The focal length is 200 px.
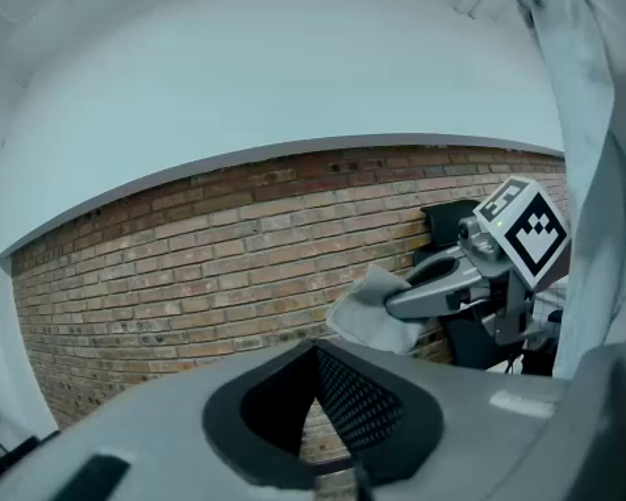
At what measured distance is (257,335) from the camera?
26.53 inches

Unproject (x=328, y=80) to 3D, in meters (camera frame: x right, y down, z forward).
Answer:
(0.059, -0.619, 0.588)

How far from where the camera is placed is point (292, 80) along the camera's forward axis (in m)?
0.576

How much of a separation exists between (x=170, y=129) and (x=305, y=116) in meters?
0.479

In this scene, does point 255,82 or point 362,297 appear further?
point 255,82

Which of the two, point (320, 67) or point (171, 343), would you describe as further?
point (171, 343)

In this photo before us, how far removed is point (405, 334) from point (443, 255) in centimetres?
10.5

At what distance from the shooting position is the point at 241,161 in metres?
0.625

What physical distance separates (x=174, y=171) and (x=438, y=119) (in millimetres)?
1014

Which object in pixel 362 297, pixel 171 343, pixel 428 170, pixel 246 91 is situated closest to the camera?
pixel 362 297

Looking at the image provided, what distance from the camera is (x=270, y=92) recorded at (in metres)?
0.568

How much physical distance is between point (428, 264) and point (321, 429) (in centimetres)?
82.1

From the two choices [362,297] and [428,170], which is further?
[428,170]

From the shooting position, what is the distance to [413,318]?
0.694 ft

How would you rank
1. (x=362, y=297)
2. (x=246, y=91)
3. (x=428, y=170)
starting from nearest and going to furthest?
(x=362, y=297)
(x=246, y=91)
(x=428, y=170)

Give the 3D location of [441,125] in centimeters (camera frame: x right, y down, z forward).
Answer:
(51.3, -49.3, 63.0)

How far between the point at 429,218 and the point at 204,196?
0.821 m

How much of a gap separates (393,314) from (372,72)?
2.889 feet

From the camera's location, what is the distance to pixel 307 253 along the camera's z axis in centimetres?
70.6

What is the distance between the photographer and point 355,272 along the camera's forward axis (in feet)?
2.358

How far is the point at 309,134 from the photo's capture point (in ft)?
1.889

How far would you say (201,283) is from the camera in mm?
664

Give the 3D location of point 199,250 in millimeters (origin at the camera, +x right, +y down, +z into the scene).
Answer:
(-419, 1, 669)
